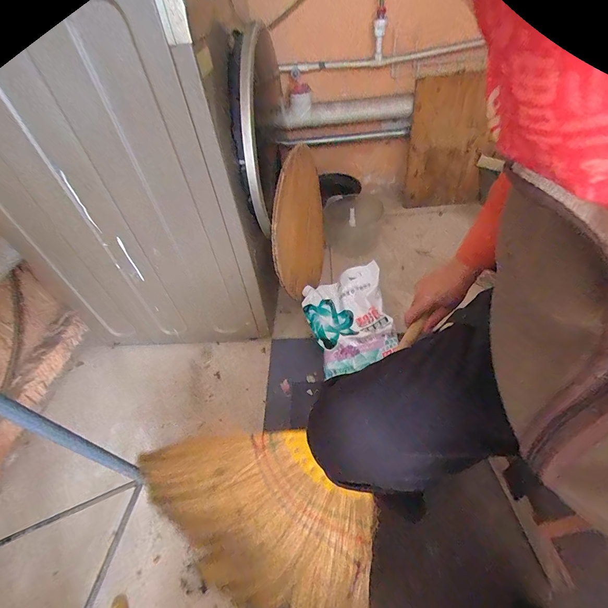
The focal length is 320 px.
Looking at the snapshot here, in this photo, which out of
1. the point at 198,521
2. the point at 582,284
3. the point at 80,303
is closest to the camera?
the point at 582,284

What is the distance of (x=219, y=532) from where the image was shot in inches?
19.93

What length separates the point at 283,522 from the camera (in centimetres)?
48.5

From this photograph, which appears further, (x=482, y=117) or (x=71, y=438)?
(x=482, y=117)

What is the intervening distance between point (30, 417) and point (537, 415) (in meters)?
0.54

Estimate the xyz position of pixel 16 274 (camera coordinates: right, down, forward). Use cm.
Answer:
(-85.8, -8.8, 95.8)

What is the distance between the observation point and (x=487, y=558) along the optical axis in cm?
56.8

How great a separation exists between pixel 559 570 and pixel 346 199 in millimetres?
1143

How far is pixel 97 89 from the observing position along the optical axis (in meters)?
0.43

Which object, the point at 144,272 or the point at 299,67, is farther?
the point at 299,67

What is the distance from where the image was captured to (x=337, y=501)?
1.576 ft

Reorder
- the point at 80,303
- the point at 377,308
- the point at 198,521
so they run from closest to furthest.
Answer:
the point at 198,521
the point at 377,308
the point at 80,303

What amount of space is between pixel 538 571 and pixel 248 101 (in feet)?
3.13

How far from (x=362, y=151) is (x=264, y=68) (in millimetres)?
588

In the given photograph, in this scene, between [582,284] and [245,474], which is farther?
[245,474]

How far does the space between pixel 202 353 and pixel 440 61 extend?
126.9cm

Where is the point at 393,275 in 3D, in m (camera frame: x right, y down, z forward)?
(0.318, -0.101, 1.141)

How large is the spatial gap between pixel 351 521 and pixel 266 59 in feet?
3.38

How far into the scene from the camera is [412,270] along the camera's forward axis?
1125mm

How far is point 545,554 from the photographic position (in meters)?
0.54

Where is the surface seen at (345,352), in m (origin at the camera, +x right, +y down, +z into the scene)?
(0.106, 0.123, 0.811)

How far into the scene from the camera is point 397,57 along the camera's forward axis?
3.632 feet

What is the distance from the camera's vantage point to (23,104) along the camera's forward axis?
320 millimetres
